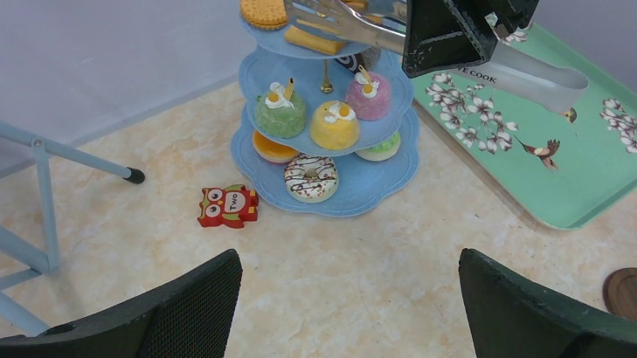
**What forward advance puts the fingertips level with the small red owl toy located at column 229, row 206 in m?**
Around 0.222 meters to go.

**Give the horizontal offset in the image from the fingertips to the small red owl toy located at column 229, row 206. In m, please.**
I'd say 0.149 meters left.

